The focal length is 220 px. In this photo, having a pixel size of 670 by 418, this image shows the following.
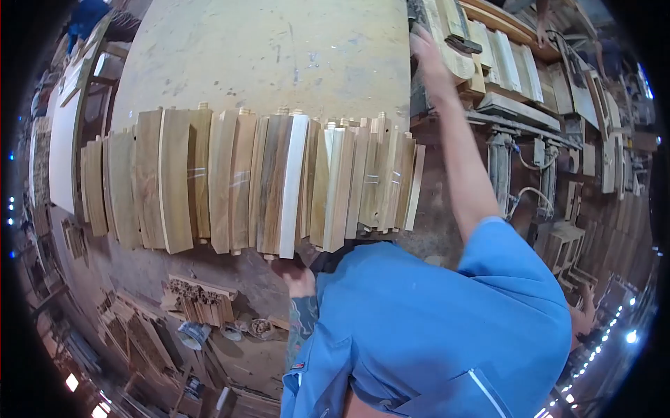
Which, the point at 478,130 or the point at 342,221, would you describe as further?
the point at 478,130

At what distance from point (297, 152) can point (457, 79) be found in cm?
50.2

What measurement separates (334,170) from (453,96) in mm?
239

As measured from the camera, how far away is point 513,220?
1.441 metres

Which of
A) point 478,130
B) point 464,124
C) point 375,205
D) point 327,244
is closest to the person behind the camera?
point 464,124

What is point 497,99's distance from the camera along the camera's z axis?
497 millimetres

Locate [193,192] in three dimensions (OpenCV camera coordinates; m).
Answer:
(-0.242, -0.013, 0.293)

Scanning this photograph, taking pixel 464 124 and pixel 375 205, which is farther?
pixel 375 205

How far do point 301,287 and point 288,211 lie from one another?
0.600 ft

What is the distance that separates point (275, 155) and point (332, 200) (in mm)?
120

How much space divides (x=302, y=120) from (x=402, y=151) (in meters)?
0.250

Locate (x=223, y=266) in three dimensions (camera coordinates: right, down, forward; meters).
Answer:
(-0.937, 0.525, 1.481)

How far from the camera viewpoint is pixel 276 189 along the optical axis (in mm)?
310

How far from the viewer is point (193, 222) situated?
0.297 m

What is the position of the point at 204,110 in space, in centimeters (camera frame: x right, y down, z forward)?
(-21.9, -14.6, 27.3)

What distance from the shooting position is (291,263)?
1.454ft

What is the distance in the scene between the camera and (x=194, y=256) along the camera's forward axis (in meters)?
1.465

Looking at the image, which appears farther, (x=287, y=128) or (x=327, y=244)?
(x=327, y=244)

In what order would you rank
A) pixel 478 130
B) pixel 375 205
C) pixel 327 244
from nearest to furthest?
pixel 327 244 → pixel 375 205 → pixel 478 130

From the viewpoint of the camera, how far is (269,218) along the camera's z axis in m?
0.314

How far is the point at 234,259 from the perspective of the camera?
1.475 meters

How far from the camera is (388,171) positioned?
1.391ft

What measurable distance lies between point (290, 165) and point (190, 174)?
177 mm
